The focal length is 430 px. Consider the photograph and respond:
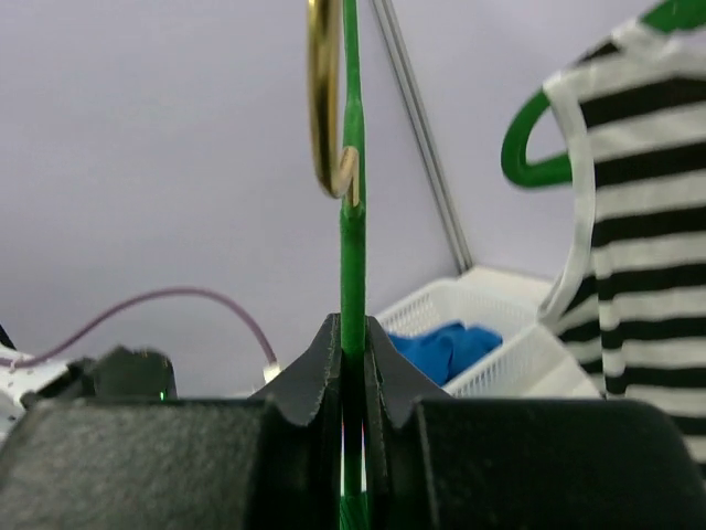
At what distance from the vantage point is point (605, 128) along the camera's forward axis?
0.853ft

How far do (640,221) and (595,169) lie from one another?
4.4cm

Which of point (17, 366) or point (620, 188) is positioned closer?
point (620, 188)

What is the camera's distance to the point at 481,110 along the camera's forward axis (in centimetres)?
81.4

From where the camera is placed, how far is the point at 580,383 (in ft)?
1.987

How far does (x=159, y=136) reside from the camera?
73.6cm

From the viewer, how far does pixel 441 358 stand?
63.1 centimetres

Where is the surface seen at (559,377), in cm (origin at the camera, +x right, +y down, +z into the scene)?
(29.8, 15.8, 63.2)

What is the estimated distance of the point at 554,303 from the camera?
321mm

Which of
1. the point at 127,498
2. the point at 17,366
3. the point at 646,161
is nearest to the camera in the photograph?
the point at 127,498

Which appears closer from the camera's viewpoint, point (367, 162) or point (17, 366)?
point (17, 366)

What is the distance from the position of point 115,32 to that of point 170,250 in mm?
359

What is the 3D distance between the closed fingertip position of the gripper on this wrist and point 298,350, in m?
0.800

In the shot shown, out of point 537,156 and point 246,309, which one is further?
point 246,309

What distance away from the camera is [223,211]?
80.5 centimetres

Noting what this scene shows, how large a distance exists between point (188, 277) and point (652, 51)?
0.748 metres

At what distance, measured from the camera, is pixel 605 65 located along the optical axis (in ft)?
0.806

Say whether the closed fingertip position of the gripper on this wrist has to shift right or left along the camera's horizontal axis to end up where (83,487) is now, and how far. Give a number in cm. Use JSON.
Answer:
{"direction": "left", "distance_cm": 1.8}

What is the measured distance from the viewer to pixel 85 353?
739mm

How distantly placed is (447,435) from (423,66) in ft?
3.140

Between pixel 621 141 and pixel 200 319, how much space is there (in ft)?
2.438

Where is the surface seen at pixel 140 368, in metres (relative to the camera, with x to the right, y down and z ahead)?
(-0.172, 0.078, 0.341)

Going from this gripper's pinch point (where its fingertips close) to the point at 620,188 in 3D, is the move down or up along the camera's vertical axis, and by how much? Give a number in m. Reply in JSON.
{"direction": "up", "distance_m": 0.071}

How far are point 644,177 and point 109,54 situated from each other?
767 mm

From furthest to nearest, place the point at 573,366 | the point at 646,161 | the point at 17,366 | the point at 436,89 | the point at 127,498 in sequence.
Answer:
the point at 436,89 > the point at 573,366 > the point at 17,366 > the point at 646,161 > the point at 127,498

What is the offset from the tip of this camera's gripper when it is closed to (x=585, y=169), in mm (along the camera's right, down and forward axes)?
(148, -84, 126)

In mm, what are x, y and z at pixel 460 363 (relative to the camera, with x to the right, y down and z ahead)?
(153, 139, 639)
